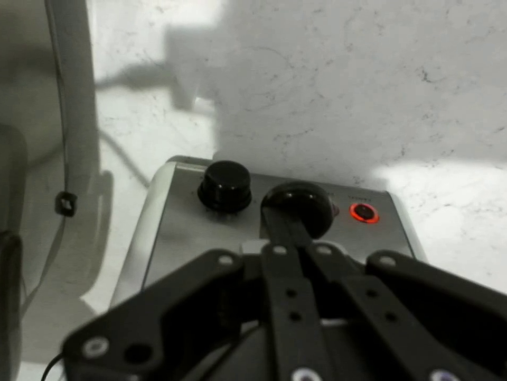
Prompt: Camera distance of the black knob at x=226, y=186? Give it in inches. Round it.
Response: It's about 8 in away.

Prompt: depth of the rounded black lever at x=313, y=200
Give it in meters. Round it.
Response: It's 0.17 m away.

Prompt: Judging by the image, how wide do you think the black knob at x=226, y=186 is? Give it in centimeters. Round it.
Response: 3 cm

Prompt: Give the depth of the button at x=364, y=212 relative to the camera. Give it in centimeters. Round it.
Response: 21 cm from the camera.

